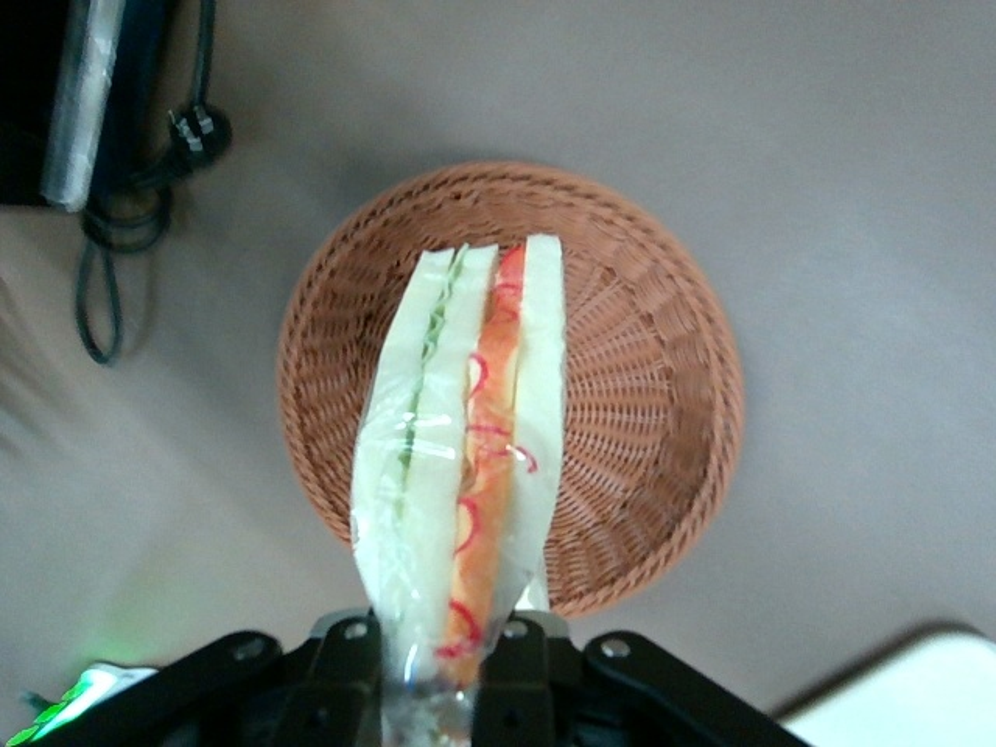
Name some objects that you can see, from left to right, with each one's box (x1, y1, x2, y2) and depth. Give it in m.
1. black electronic device: [0, 0, 232, 364]; 0.329 m
2. black power cable: [75, 0, 232, 364]; 0.457 m
3. brown wicker basket: [279, 162, 742, 616]; 0.390 m

